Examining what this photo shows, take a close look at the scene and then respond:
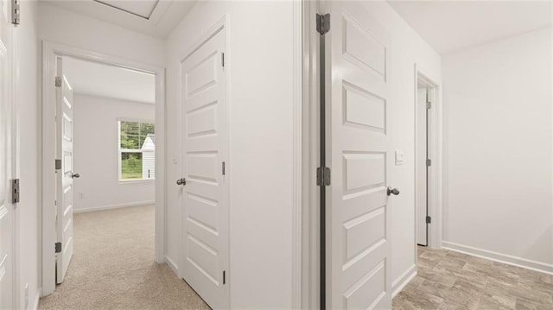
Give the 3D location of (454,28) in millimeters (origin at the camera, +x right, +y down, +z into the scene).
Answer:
(1795, -1275, 2557)

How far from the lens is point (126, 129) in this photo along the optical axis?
5.97 m

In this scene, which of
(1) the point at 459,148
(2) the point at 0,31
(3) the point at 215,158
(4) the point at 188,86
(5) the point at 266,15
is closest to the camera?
(2) the point at 0,31

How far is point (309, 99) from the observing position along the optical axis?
1.26 metres

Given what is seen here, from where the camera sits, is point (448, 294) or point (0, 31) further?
point (448, 294)

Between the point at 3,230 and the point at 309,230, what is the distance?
52.0 inches

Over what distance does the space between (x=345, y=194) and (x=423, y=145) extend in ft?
8.05

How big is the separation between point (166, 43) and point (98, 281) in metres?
2.46

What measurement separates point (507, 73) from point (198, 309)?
384 centimetres

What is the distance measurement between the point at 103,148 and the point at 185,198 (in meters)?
4.47

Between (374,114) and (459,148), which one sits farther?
(459,148)

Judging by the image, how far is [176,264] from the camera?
2475 millimetres

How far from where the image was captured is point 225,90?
1.75 metres

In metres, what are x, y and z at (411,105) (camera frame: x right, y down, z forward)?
(1.32, -0.48, 2.47)

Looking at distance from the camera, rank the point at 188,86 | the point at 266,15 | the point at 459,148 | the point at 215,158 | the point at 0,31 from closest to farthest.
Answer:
the point at 0,31 → the point at 266,15 → the point at 215,158 → the point at 188,86 → the point at 459,148

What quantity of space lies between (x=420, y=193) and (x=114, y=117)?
6.20 meters

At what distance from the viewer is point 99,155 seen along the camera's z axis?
554 cm

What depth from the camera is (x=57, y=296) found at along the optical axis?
209cm

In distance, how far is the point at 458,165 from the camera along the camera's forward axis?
3.10 m

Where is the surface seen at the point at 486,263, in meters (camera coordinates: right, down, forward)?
(2.29, 1.18, 2.75)

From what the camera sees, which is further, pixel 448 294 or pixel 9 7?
pixel 448 294

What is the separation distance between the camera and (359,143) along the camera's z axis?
145 cm

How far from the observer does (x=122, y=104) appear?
5.81 metres
